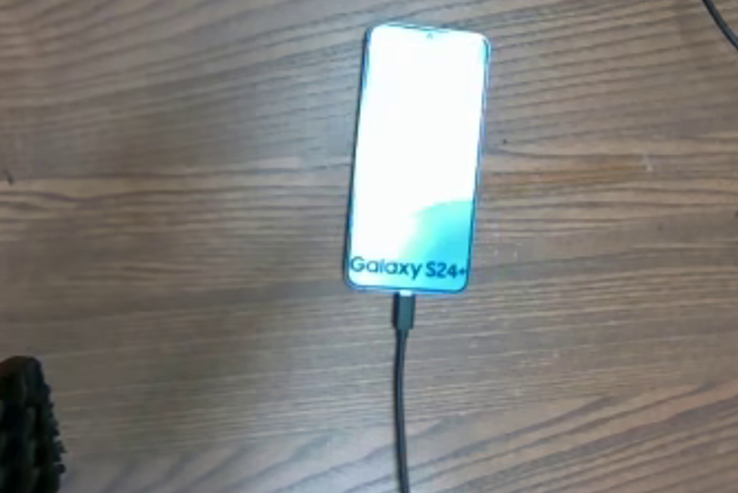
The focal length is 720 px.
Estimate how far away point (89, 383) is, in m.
0.403
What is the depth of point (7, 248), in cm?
39.7
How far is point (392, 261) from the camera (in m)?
0.427
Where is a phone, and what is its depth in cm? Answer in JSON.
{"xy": [425, 63], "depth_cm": 43.5}
